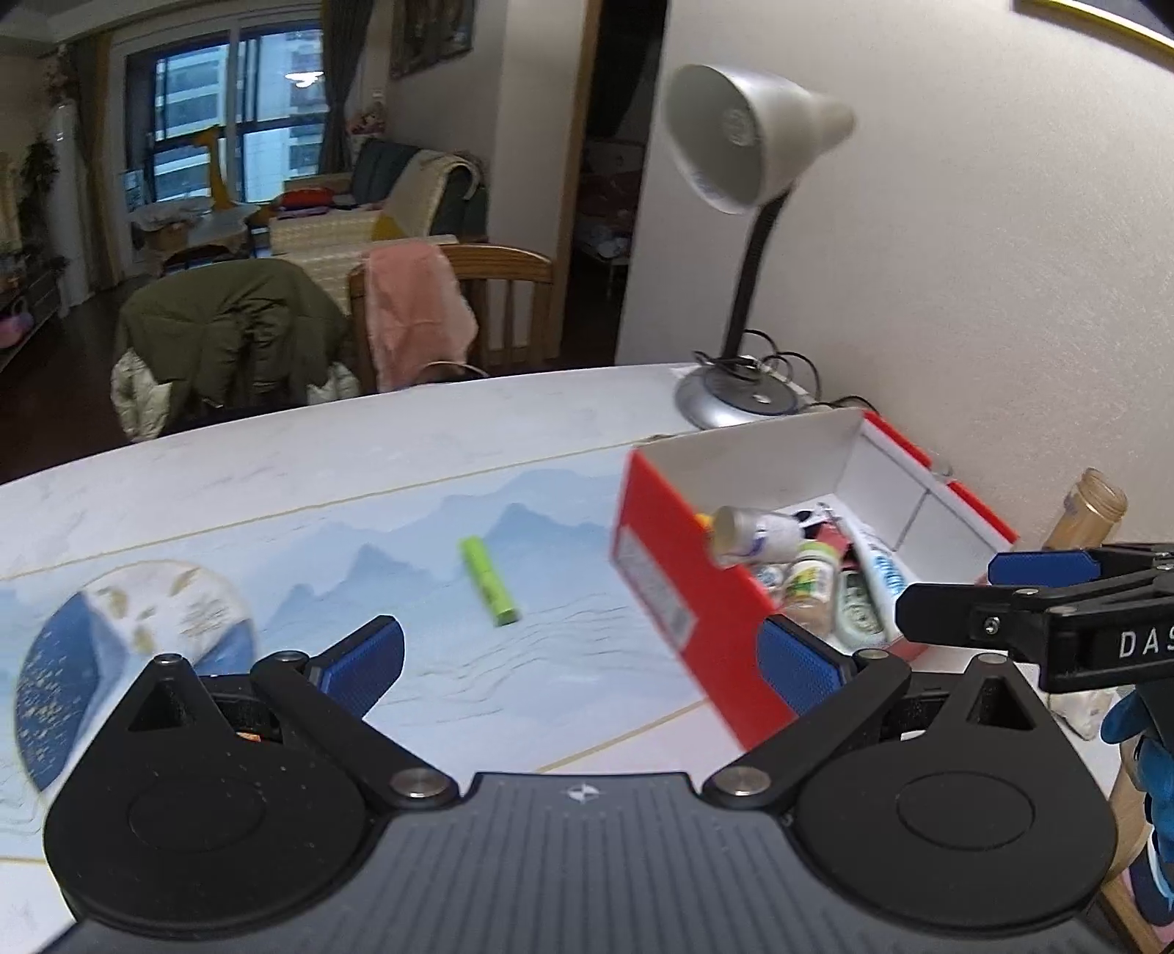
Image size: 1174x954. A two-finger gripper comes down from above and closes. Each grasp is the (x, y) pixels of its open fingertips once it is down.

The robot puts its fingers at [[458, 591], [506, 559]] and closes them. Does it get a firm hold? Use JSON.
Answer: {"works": true}

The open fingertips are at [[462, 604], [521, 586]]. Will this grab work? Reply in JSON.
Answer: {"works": true}

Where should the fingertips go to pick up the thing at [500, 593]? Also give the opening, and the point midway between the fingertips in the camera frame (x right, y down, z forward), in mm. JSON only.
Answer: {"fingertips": [[464, 589], [507, 577]], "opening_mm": 36, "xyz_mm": [-74, 73, 418]}

